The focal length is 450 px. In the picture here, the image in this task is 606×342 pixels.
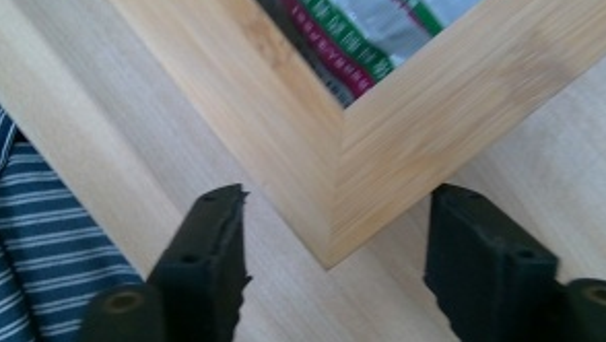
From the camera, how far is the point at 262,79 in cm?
9.6

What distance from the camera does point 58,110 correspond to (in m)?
0.19

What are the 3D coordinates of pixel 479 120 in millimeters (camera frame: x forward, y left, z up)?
(92, -36, 10)

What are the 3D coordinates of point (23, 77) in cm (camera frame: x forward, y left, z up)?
(19.1, 12.0, 4.0)

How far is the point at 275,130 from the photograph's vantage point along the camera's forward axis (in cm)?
9.6

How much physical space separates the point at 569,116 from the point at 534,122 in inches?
0.51

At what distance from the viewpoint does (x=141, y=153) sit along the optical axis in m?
0.19

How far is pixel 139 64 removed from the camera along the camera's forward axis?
0.19 meters

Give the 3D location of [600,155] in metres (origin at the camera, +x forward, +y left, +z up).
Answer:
(0.169, -0.113, 0.006)

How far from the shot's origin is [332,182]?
95 mm

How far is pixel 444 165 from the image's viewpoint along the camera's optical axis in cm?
9.3

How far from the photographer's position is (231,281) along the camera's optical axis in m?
0.08

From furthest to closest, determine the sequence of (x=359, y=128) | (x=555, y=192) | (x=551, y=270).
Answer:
1. (x=555, y=192)
2. (x=359, y=128)
3. (x=551, y=270)

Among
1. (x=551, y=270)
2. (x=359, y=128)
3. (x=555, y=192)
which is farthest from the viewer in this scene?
(x=555, y=192)

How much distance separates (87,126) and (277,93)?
0.417ft

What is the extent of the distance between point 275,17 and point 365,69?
1.07 inches

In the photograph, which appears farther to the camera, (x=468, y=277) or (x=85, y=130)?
(x=85, y=130)

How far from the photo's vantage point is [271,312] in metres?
0.18

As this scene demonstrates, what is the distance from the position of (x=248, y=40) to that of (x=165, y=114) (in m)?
0.10

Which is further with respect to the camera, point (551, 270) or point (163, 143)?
point (163, 143)

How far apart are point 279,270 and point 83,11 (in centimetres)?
13.6

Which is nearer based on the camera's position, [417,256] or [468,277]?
[468,277]

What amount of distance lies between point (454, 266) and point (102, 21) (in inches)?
6.75
